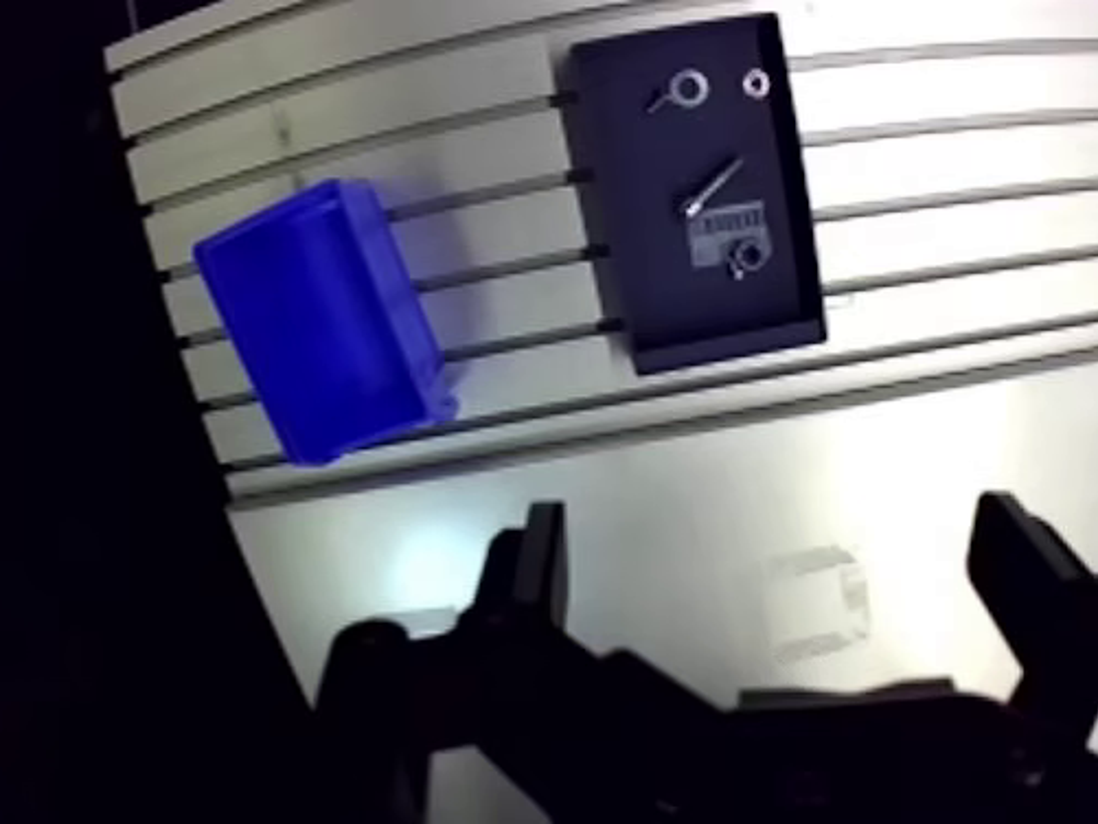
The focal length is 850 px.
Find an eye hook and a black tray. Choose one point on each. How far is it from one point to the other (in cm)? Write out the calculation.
Eye hook: at (687, 90), depth ≈ 48.9 cm
Black tray: at (654, 285), depth ≈ 53.4 cm
Difference across the image ≈ 11.9 cm
Depth difference = 53.4 − 48.9 = 4.5 cm
Total distance = √(difference across the image² + depth difference²) = √(11.9² + 4.5²) = 12.7 cm
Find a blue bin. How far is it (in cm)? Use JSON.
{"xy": [325, 318], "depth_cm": 53.7}
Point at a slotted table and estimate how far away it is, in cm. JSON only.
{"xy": [1013, 196], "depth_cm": 52.0}
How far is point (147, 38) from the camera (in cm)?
46.2
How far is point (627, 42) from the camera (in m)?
0.48
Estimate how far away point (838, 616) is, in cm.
62.2
